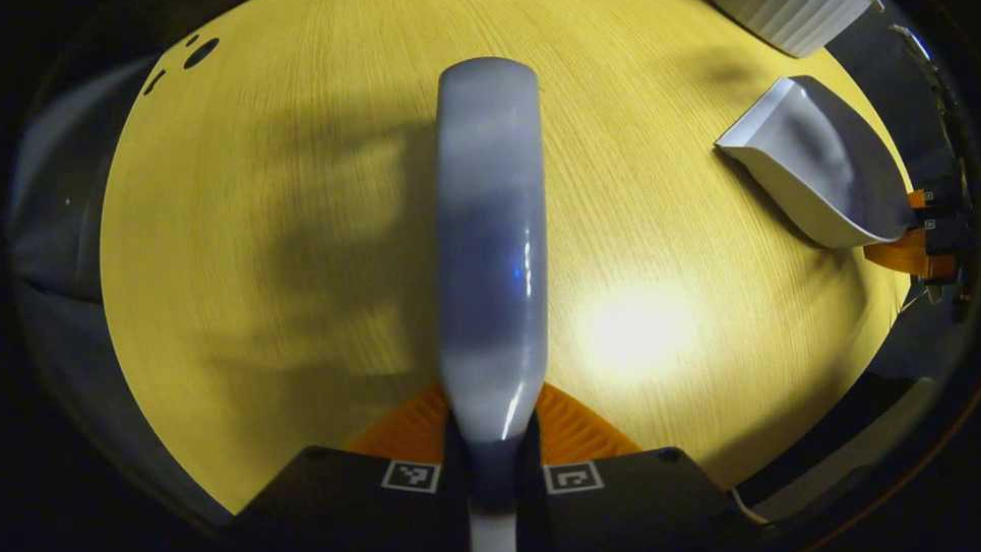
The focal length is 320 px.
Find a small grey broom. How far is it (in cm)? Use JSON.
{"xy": [492, 240], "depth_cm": 10.2}
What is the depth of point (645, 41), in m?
0.181
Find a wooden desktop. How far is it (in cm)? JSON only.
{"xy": [303, 169], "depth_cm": 15.0}
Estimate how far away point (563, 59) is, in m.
0.169
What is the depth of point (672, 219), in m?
0.153
